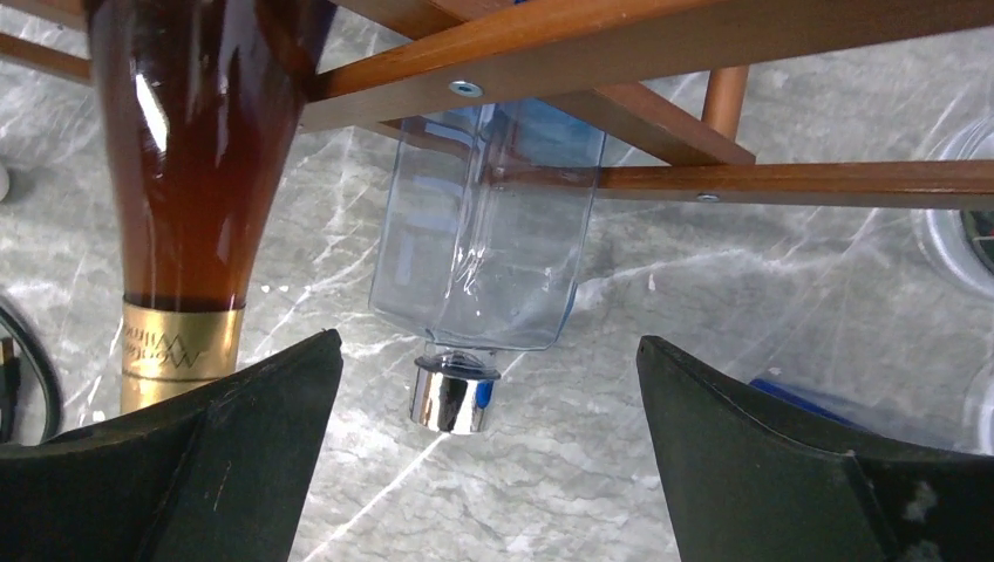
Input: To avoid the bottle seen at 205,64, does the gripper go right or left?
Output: Right
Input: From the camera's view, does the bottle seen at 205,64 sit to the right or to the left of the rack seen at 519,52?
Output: Left
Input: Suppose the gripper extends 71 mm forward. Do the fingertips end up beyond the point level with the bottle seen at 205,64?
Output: Yes
